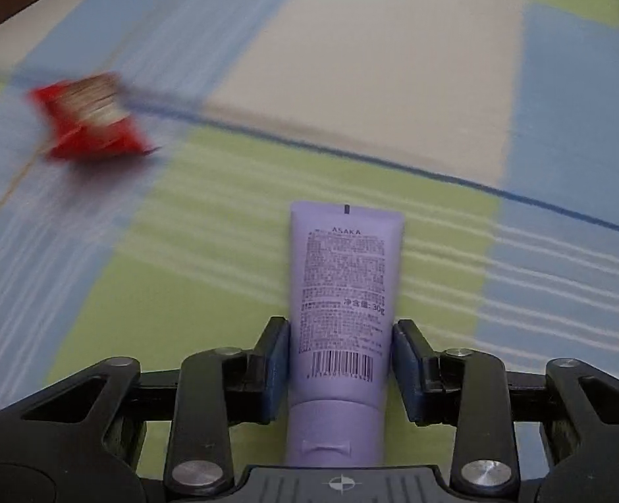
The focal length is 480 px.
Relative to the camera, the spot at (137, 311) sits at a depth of 7.1 inches.
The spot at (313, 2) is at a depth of 10.7 inches.
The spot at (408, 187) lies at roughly 8.1 inches from the camera.
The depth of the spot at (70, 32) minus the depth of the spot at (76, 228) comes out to 2.7 inches.
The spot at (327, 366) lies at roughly 4.7 inches from the camera.
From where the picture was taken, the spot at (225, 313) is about 7.1 inches away.
